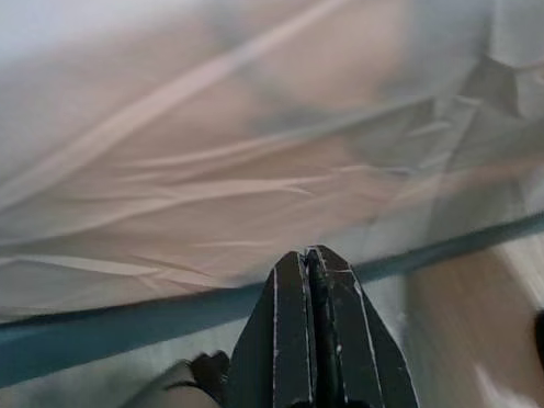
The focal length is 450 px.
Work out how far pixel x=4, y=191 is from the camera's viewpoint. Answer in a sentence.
In this image, the depth of pixel x=4, y=191 is roughly 6.9 in.

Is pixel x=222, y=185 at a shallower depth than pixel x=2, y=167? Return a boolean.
false

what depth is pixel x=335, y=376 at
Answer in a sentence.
The z-distance from the camera to pixel x=335, y=376 is 2.8 in.

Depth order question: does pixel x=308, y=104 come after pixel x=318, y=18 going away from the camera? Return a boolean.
true

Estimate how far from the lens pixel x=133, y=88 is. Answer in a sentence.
In camera coordinates, pixel x=133, y=88 has a depth of 6.0 in.

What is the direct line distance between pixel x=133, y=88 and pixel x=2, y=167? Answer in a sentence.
In the real scene, pixel x=133, y=88 and pixel x=2, y=167 are separated by 2.3 in, point to point.

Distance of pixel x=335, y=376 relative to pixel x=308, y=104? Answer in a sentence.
Pixel x=308, y=104 and pixel x=335, y=376 sit about 5.1 in from each other.

